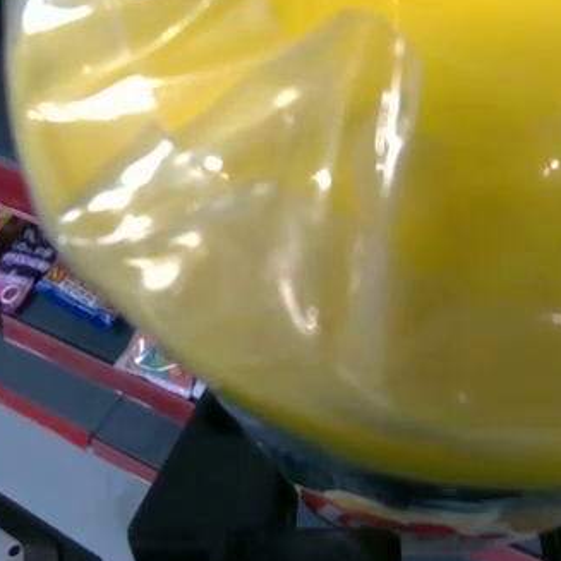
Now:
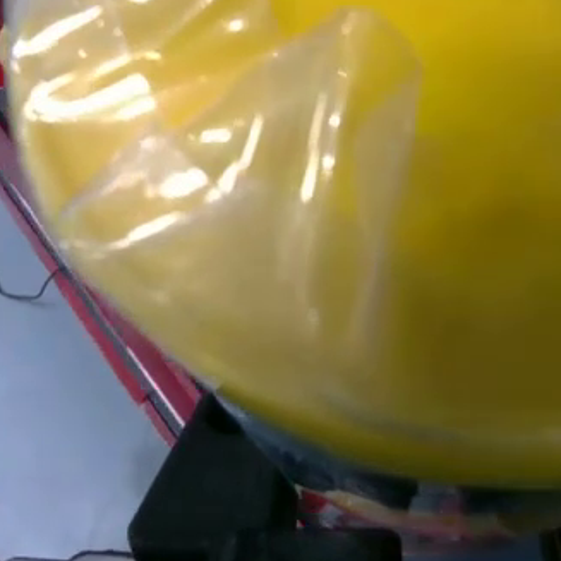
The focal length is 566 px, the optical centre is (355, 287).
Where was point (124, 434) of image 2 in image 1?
[81, 485]
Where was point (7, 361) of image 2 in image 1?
out of view
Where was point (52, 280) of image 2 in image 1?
out of view
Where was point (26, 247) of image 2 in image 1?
out of view
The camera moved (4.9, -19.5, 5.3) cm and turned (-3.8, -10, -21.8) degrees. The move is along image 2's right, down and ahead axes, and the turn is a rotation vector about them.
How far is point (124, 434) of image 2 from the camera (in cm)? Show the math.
In image 1: (81, 485)
Lens distortion: small
With the camera's turn undone = (81, 485) rotated by (3.8, 10, 21.8) degrees = (154, 344)
Parallax in y = 344 − 434 = -90 px
Pixels from centre = 344 − 287 = 57 px
Depth = (focal length × move down − pixels from centre × move ahead) ÷ parallax = (566 × (-19.5) − 57 × 5.3) ÷ (-90) = (-11037 − 302.1) ÷ (-90) = -11339.1 ÷ (-90) = 126.0 cm
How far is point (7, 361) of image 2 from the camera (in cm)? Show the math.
In image 1: out of view, so can't triangulate
Depth by eye ≈ 135.5 cm
